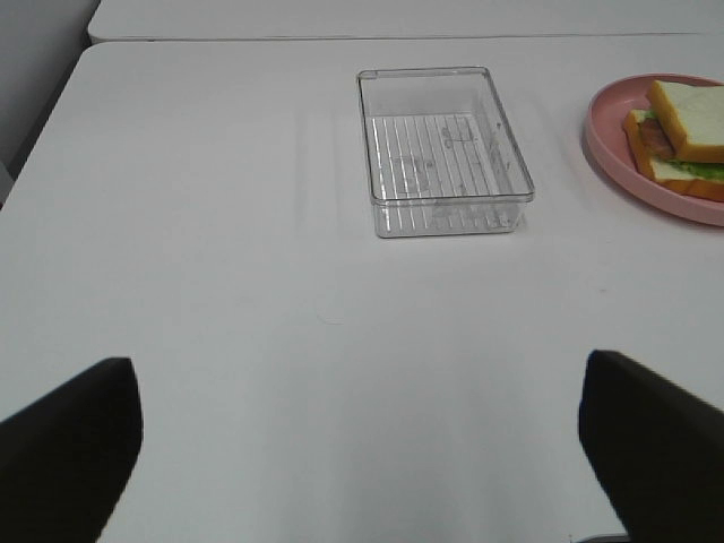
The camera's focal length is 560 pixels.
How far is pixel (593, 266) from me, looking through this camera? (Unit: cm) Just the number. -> 46.2
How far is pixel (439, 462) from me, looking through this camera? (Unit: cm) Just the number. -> 35.3
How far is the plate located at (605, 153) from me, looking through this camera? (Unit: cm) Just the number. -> 51.7
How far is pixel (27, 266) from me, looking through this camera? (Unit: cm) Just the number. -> 45.1
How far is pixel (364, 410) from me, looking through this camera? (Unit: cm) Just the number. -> 37.6
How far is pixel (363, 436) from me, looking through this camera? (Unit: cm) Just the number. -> 36.4
